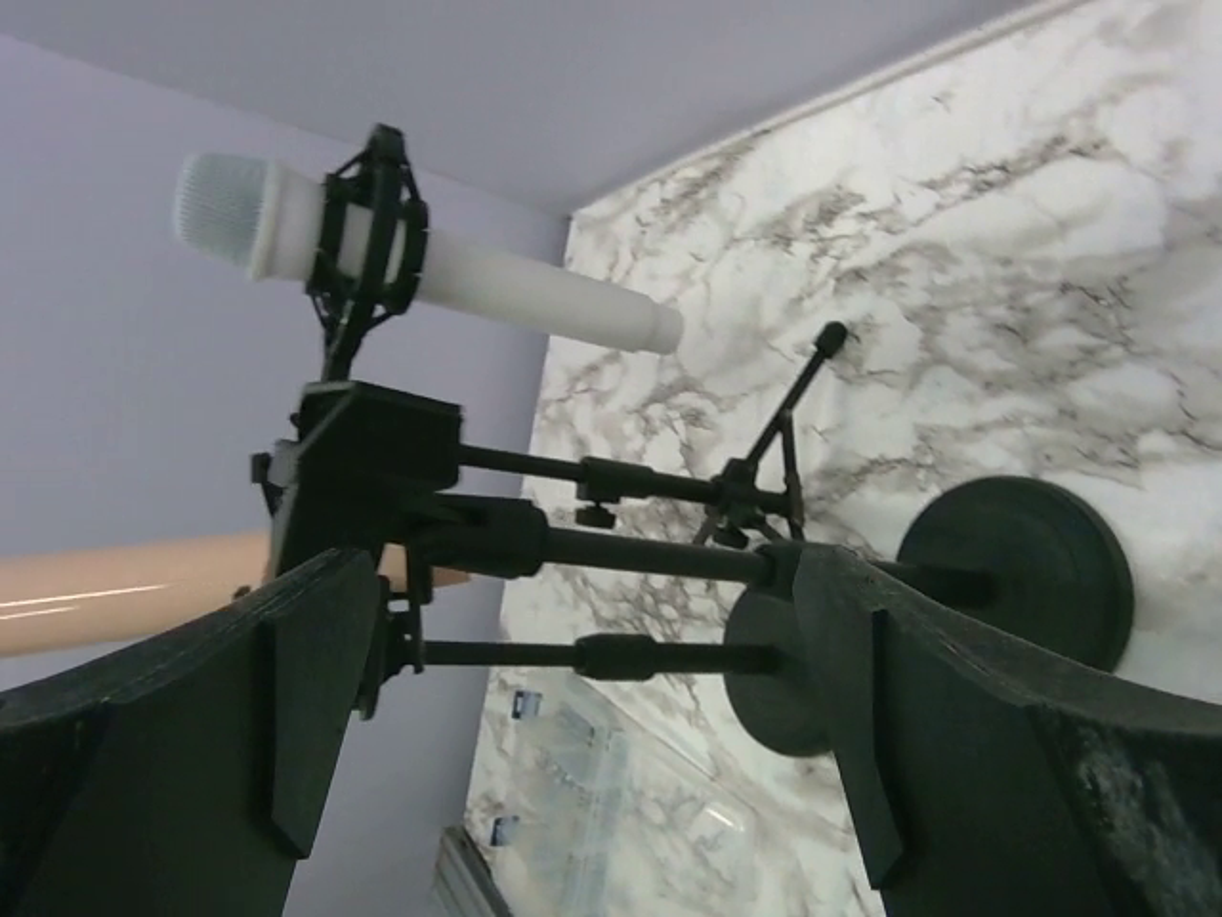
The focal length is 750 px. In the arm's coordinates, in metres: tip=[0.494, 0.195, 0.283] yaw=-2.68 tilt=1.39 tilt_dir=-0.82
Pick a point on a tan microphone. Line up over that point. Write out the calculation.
Tan microphone: pixel (65, 600)
Where the gripper would land: (1192, 641)
Gap right in the image ≈ -0.183 m
Gap up in the image ≈ 0.012 m
Image right, in the arm's axes = (cos(yaw), sin(yaw)) = (cos(-2.68), sin(-2.68)) = (-0.895, -0.445)
Image up, in the arm's axes = (-sin(yaw), cos(yaw)) = (0.445, -0.895)
Move = gap right * image right + gap up * image up = -0.183 * (-0.895, -0.445) + 0.012 * (0.445, -0.895) = (0.169, 0.071) m
New position = tip + move = (0.494, 0.195) + (0.169, 0.071) = (0.663, 0.266) m
Length of the move = sqrt(0.169^2 + 0.071^2) = 0.183 m
Lined up before moving (within 0.02 m)? 0.183 >= 0.02, so no
